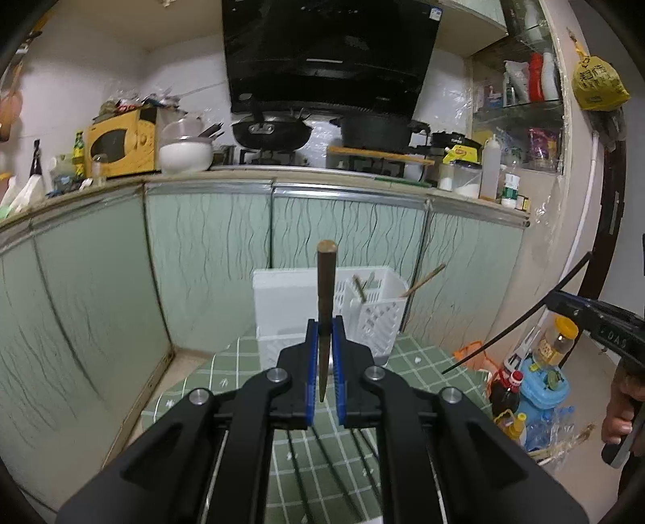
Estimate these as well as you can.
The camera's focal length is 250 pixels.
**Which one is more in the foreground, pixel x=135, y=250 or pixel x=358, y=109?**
pixel x=135, y=250

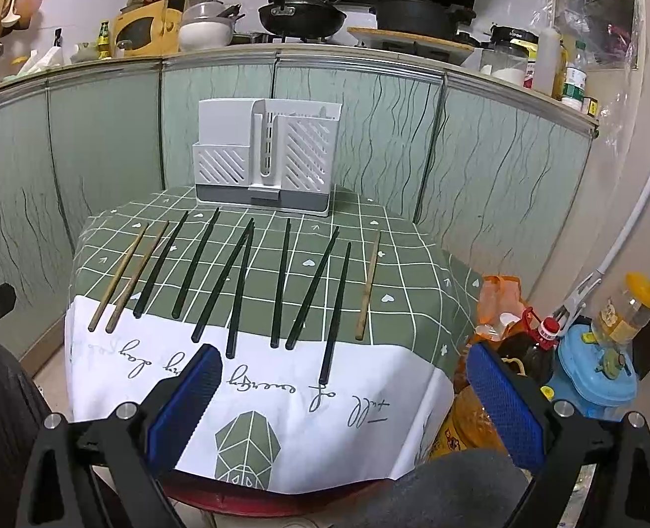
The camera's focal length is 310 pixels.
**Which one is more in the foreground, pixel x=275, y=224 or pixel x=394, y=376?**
pixel x=394, y=376

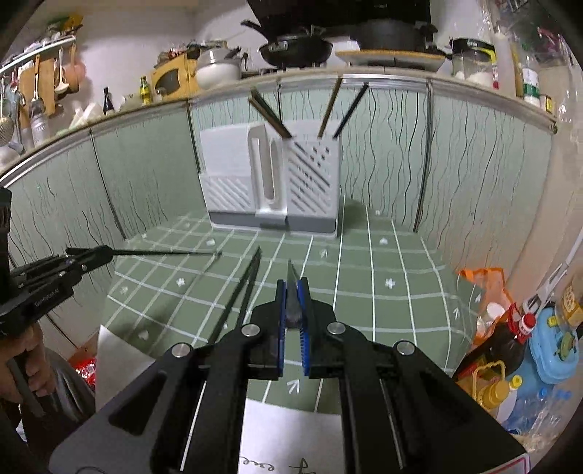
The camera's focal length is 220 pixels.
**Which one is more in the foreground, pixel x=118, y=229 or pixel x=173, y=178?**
pixel x=118, y=229

